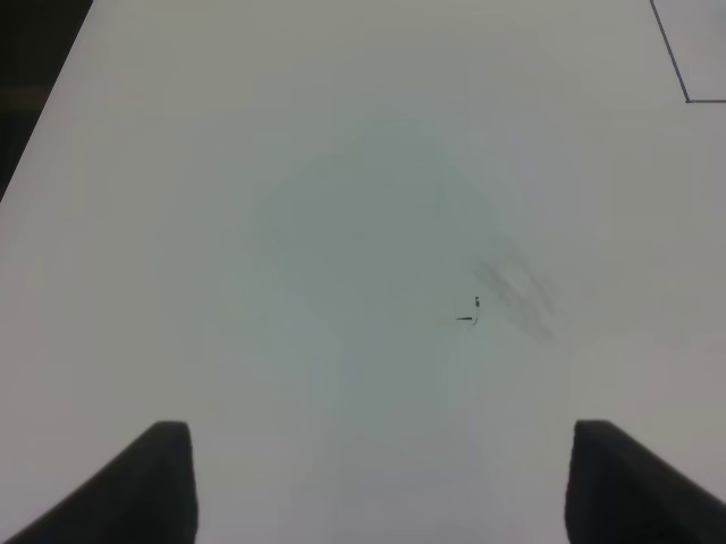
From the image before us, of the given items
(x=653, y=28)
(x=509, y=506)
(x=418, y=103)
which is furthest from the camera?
(x=653, y=28)

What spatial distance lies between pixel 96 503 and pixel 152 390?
0.295 m

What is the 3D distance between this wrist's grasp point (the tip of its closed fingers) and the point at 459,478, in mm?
238

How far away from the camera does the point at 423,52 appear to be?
1.794ft

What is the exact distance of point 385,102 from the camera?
51.2 cm

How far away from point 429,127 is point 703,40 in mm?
247

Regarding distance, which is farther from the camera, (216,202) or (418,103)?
(418,103)

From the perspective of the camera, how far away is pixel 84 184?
1.513ft

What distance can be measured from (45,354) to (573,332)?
296 millimetres

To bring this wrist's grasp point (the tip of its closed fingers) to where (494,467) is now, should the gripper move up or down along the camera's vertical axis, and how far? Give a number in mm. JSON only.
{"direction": "down", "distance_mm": 67}

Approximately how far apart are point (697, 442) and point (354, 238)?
22.3 centimetres

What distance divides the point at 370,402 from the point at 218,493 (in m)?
0.089

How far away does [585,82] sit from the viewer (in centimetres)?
52.4

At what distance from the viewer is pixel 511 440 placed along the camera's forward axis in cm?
35.8

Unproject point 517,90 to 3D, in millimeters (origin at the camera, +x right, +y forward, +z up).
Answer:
(112, 519, 140)

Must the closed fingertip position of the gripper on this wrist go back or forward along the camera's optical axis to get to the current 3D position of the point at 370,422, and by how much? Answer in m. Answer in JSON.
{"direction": "forward", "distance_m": 0.240}

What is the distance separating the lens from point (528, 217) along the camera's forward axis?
1.461 ft

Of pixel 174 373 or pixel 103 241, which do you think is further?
pixel 103 241

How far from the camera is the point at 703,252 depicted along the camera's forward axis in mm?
429

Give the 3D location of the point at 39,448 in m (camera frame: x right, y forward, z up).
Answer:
(-0.168, 0.354, -0.088)

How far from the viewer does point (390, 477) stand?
0.346m

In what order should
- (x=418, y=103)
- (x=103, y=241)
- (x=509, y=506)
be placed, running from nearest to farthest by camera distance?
(x=509, y=506) < (x=103, y=241) < (x=418, y=103)

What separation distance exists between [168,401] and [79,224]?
144 millimetres

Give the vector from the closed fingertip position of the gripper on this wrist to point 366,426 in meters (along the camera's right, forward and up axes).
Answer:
(-0.005, 0.238, -0.049)

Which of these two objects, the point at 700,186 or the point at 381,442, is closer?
the point at 381,442

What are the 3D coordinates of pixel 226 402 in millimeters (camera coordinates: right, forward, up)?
(-77, 369, -68)

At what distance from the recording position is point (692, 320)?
400 millimetres
